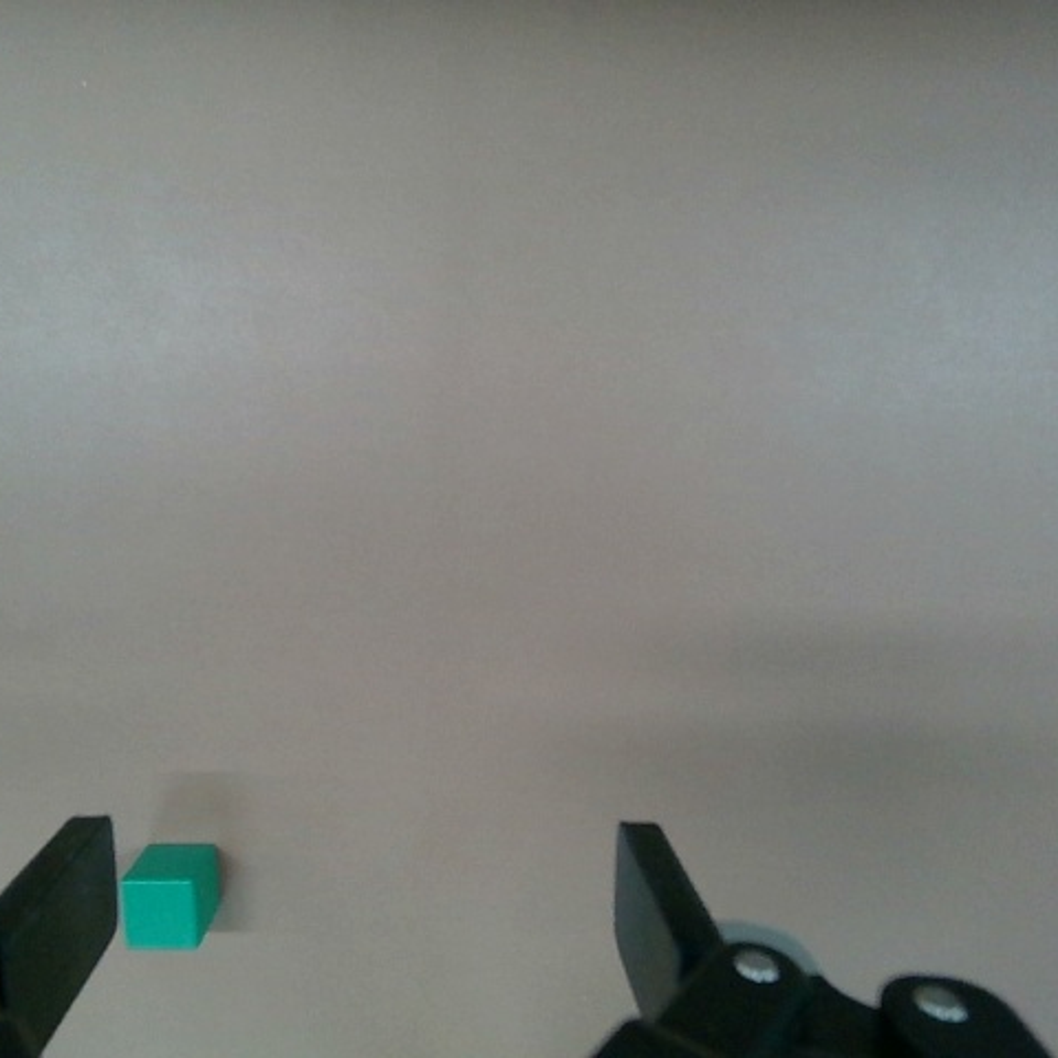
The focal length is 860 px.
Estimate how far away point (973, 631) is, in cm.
55.2
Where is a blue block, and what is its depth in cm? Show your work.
Position in the image: (173, 880)
Edge pixels: (170, 845), (170, 948)
Size in pixels = 948 − 845 = 103 px
Actual size ≈ 6.5 cm
Depth = focal length × actual size ÷ size in pixels = 860 × 6.5 ÷ 103 = 54.3 cm
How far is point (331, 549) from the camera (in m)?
0.564
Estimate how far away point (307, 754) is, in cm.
58.3
